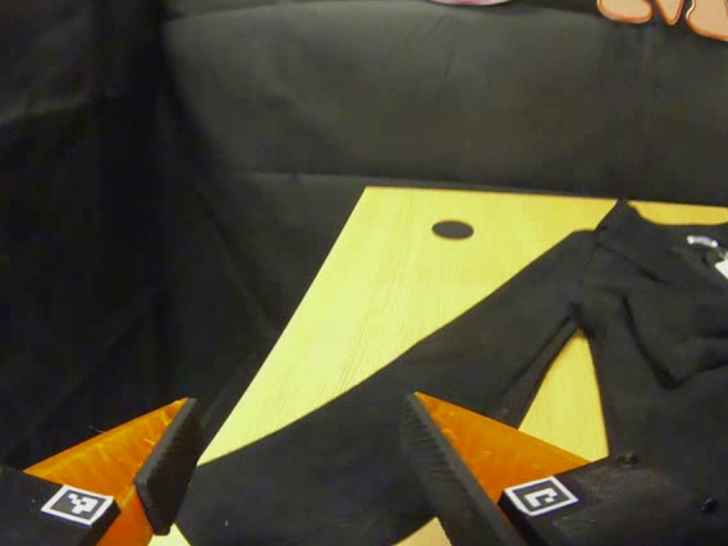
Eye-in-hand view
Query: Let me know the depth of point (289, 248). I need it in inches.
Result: I'd say 31.5 inches.
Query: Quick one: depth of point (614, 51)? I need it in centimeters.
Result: The depth is 48.6 centimeters.
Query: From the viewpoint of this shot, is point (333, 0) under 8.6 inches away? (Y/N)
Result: N
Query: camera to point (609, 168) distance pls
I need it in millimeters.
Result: It's about 609 millimeters away.
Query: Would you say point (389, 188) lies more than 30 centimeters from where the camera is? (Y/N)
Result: Y
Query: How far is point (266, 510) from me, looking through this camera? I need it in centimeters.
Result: It's 18.4 centimeters away.
